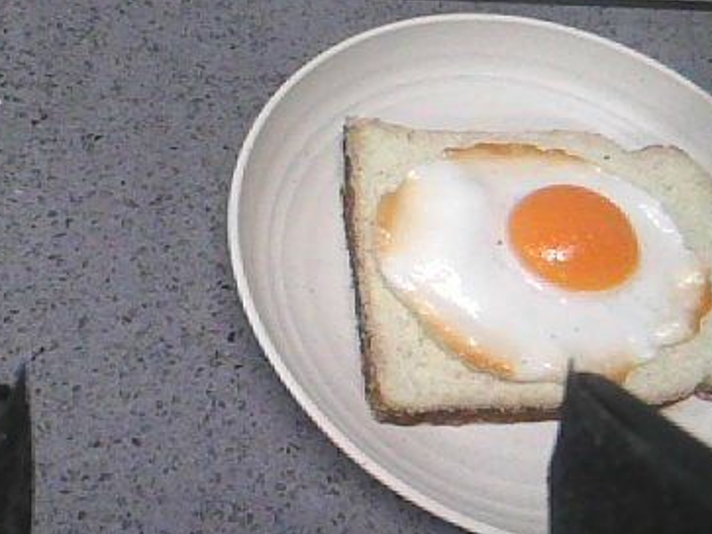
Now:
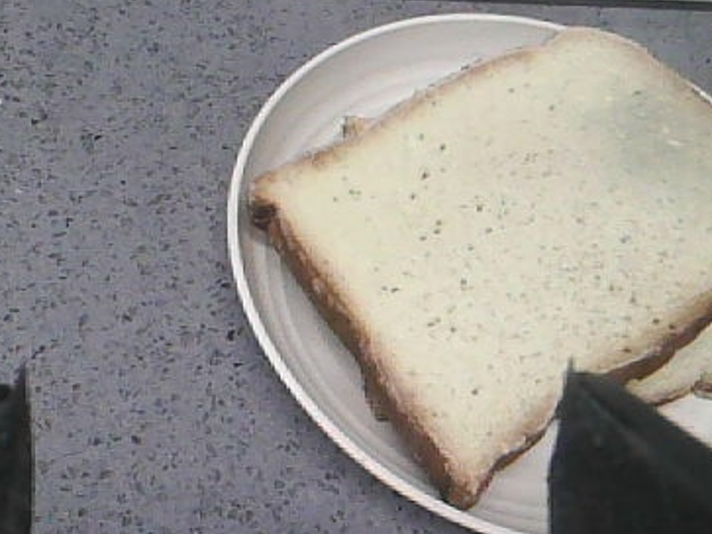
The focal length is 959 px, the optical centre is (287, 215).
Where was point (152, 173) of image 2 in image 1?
[152, 174]
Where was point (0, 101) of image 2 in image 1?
[0, 101]
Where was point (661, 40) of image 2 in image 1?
[663, 40]
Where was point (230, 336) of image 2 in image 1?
[231, 338]
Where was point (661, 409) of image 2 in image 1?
[664, 411]
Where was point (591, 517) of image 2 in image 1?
on the gripper
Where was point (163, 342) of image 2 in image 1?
[164, 344]
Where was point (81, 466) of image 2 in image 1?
[81, 468]
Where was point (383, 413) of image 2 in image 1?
[384, 415]
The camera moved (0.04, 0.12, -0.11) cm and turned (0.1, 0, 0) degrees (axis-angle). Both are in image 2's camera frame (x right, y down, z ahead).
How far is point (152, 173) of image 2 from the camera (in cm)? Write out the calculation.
In image 1: (152, 174)
Lens distortion: small
With the camera's turn undone = (152, 174) rotated by (-0.1, 0, 0) degrees = (152, 176)
Disparity in y = 176 - 173 = 3 px, too small to triangulate
Estimated depth ~ 33.3 cm
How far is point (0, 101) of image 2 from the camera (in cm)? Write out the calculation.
In image 1: (0, 101)
Lens distortion: small
With the camera's turn undone = (0, 101) rotated by (-0.1, 0, 0) degrees = (0, 103)
Disparity in y = 103 - 101 = 2 px, too small to triangulate
Estimated depth ~ 34.4 cm
